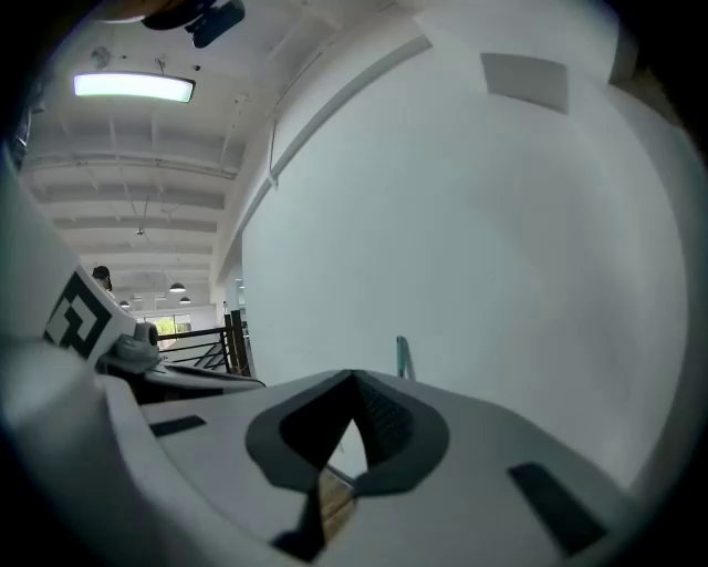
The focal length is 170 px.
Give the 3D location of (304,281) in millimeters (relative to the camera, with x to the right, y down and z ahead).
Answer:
(-252, -3, 808)

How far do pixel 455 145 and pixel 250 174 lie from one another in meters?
2.025

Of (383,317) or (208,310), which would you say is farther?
(208,310)

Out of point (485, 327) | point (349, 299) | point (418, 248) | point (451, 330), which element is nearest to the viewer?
point (485, 327)

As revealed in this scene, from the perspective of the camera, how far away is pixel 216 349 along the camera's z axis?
3258mm

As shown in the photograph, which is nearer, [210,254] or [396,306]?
[396,306]

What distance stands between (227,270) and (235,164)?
2132mm

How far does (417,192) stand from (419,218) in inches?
3.19

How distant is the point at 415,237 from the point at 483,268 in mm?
193

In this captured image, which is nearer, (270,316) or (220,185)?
(270,316)

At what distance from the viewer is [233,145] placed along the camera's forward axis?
1.798m

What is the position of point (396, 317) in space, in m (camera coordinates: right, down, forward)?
(0.121, 0.103, 0.481)

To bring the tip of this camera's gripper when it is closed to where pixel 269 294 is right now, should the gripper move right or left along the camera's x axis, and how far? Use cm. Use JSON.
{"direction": "left", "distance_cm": 61.9}

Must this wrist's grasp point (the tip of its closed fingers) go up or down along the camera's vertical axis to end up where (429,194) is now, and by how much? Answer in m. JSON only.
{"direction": "up", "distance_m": 0.293}

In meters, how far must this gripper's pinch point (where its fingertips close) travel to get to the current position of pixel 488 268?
0.383

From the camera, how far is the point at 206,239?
14.780 feet

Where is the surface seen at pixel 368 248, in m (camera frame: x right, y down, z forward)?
(0.044, -0.112, 0.544)

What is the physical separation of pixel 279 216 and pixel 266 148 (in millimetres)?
919

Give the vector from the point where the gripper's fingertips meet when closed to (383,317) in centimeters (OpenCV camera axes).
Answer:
(9.4, 5.6, 40.6)

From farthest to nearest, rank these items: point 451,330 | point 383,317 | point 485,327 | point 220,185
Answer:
1. point 220,185
2. point 383,317
3. point 451,330
4. point 485,327

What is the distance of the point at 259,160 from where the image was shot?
1.303m

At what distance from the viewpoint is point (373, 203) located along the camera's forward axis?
20.76 inches

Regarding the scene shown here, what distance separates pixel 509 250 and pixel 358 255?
1.427 feet

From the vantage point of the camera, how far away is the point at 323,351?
72.1 cm

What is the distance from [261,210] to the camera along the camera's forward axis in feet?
4.194

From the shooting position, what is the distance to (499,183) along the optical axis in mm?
283

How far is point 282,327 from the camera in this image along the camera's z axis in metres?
1.000
